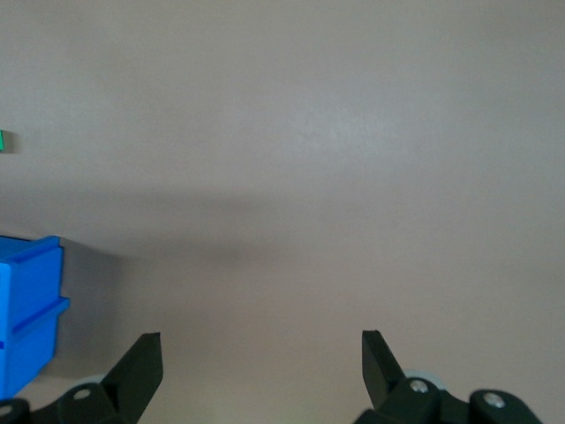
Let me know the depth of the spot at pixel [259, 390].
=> 67.1cm.
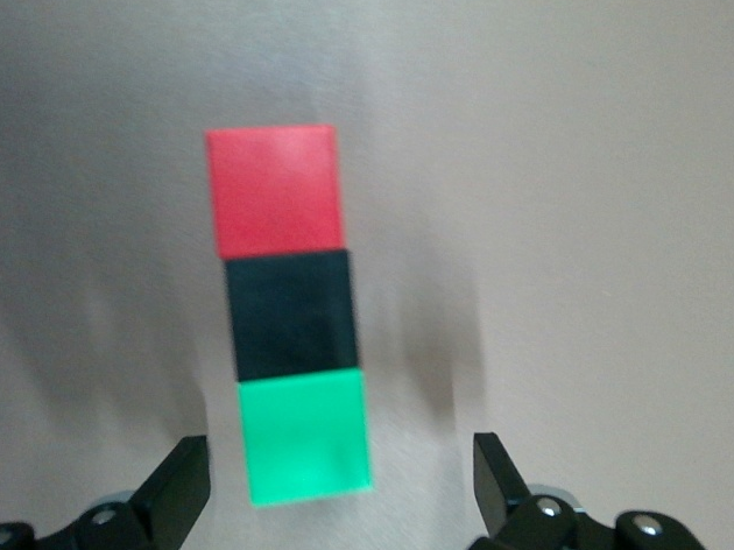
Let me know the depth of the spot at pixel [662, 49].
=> 17.7cm.
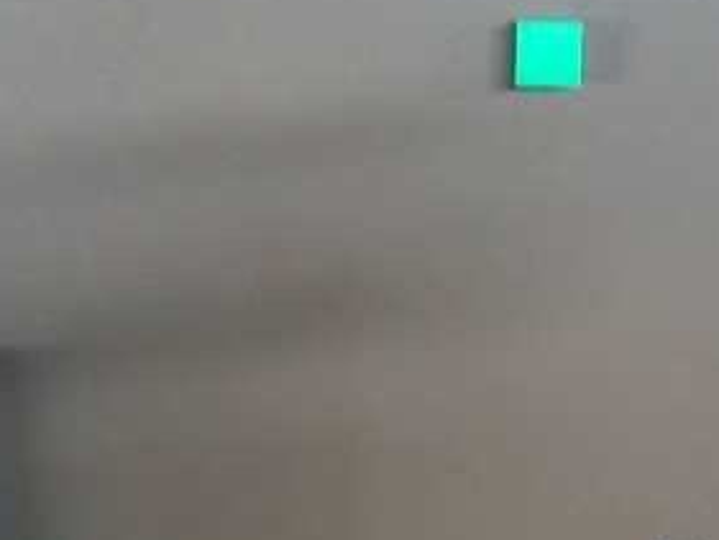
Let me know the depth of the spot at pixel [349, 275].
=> 59.6cm.
